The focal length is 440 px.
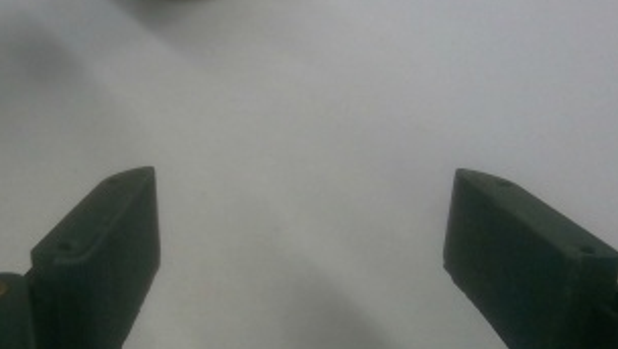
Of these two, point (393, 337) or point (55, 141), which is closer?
point (393, 337)

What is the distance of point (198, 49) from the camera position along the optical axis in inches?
9.03

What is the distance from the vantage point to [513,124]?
19.5 centimetres

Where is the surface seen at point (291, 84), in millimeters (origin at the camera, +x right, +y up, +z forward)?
(-9, 43, 211)

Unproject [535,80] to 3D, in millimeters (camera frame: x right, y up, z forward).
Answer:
(103, 43, 212)

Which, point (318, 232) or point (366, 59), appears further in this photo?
point (366, 59)

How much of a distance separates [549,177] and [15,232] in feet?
0.679

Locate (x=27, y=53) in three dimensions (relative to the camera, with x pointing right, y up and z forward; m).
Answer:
(-0.157, 0.068, 0.229)

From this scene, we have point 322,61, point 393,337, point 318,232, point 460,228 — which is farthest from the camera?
point 322,61

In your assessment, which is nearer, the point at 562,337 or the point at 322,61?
the point at 562,337

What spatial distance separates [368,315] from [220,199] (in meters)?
0.069

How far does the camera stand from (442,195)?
173 millimetres

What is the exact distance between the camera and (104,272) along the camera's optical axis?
6.9 cm

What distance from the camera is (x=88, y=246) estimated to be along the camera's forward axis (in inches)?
2.57

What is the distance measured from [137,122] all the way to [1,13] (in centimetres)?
15.0

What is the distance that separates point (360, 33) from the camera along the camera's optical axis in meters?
0.235

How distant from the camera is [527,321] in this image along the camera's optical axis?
0.259 feet

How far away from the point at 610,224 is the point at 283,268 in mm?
115

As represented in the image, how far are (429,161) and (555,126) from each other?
0.057 m

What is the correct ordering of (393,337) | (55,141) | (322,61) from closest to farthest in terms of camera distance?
(393,337)
(55,141)
(322,61)

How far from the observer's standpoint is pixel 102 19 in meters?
0.249

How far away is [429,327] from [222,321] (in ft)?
0.214

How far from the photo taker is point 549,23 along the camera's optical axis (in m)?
0.238
